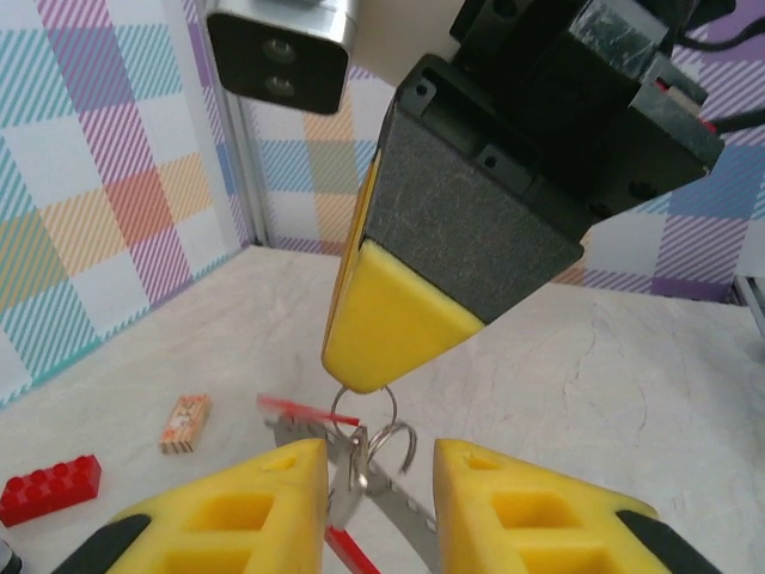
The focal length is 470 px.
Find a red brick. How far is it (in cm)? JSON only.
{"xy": [48, 488], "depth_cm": 36.5}
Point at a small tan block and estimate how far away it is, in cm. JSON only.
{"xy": [185, 422], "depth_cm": 42.4}
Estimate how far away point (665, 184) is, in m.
0.107
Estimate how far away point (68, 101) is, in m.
0.546
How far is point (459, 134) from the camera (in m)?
0.122
